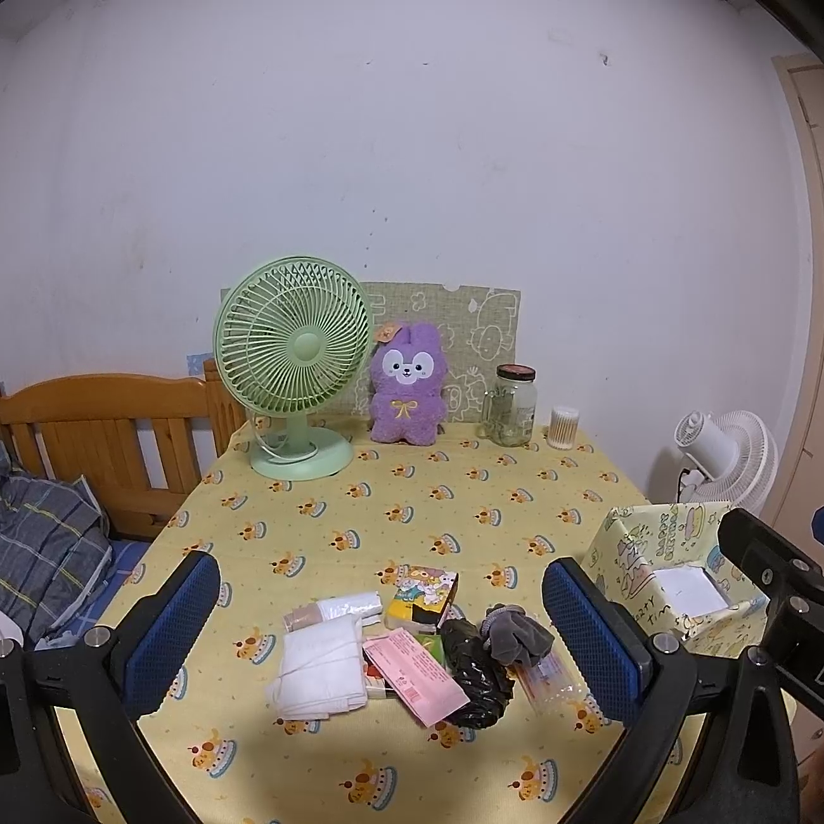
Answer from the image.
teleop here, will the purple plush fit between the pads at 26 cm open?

Yes

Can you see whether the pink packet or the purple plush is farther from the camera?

The purple plush

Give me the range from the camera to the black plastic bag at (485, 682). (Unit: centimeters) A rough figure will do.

24 cm

